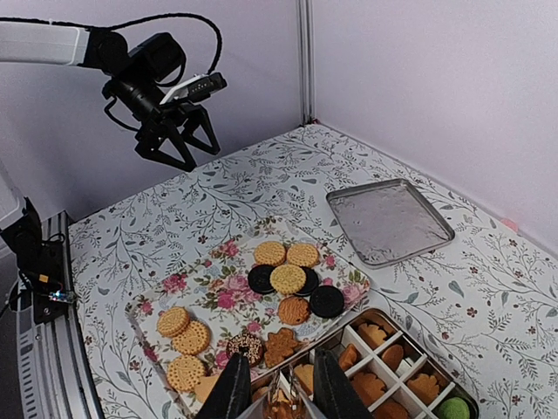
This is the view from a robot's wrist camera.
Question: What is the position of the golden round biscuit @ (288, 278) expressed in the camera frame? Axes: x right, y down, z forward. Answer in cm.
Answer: (1.1, 9.5, 39.0)

